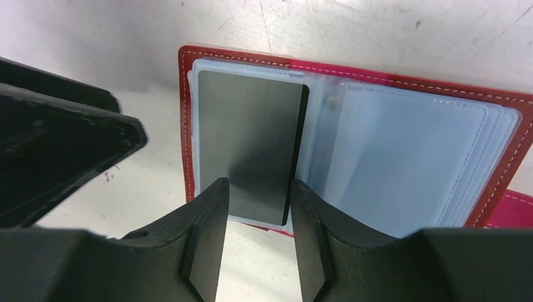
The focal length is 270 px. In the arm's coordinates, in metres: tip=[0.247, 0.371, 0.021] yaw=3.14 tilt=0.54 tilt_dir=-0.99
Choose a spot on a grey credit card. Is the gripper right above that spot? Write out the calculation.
Grey credit card: pixel (252, 107)
Spot straight below the gripper: (259, 182)
Offset right in the picture ~ -0.004 m
Offset up in the picture ~ 0.042 m
Picture right, in the arm's axes = (cos(yaw), sin(yaw)) = (cos(3.14), sin(3.14)) = (-1.000, 0.002)
Picture up, in the arm's axes = (-sin(yaw), cos(yaw)) = (-0.002, -1.000)
Move = offset right * picture right + offset up * picture up = -0.004 * (-1.000, 0.002) + 0.042 * (-0.002, -1.000) = (0.004, -0.042) m
Goal = tip + move = (0.247, 0.371) + (0.004, -0.042) = (0.251, 0.329) m
Distance to move = sqrt(0.004**2 + (-0.042)**2) = 0.042 m
Lined up (within 0.02 m)? 0.042 >= 0.02, so no
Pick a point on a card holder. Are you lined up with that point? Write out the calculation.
Card holder: pixel (404, 149)
Spot straight below the gripper: (259, 182)
Offset right in the picture ~ 0.067 m
Offset up in the picture ~ 0.029 m
Picture right, in the arm's axes = (cos(yaw), sin(yaw)) = (cos(3.14), sin(3.14)) = (-1.000, 0.002)
Picture up, in the arm's axes = (-sin(yaw), cos(yaw)) = (-0.002, -1.000)
Move = offset right * picture right + offset up * picture up = 0.067 * (-1.000, 0.002) + 0.029 * (-0.002, -1.000) = (-0.067, -0.029) m
Goal = tip + move = (0.247, 0.371) + (-0.067, -0.029) = (0.180, 0.342) m
Distance to move = sqrt((-0.067)**2 + (-0.029)**2) = 0.073 m
Lined up (within 0.02 m)? 0.073 >= 0.02, so no
